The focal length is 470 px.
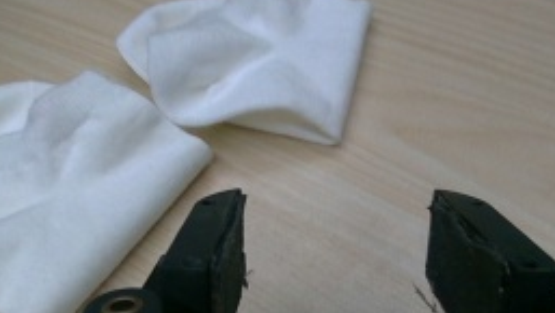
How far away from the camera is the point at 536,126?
0.584ft

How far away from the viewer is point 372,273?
14.5 centimetres

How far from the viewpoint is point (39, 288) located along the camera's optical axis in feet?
0.469

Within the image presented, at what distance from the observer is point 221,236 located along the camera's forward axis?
8.1cm

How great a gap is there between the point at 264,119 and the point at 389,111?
52 mm

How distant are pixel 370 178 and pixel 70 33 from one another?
0.159 m

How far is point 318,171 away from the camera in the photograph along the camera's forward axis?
171 millimetres

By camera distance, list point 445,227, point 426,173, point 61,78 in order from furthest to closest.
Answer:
1. point 61,78
2. point 426,173
3. point 445,227

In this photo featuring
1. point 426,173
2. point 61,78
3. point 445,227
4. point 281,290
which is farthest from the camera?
point 61,78

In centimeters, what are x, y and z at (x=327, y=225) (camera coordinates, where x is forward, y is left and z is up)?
(15.6, -1.7, -2.3)

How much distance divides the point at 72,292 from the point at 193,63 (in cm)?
8.7

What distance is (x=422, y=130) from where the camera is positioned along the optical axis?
180 mm

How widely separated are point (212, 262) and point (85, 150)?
104 millimetres

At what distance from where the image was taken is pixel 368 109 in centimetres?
18.8

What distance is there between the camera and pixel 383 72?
201 mm

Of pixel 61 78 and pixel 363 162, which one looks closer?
pixel 363 162

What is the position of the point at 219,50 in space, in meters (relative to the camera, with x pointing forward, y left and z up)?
(0.179, 0.021, 0.039)

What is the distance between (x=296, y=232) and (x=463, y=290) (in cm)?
8.1

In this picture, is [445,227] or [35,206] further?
[35,206]

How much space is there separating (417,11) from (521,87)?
0.062 m

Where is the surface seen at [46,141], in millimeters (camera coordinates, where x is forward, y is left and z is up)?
(159, 77, 5)

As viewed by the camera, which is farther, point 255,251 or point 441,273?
point 255,251

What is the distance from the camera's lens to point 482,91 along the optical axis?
191 mm
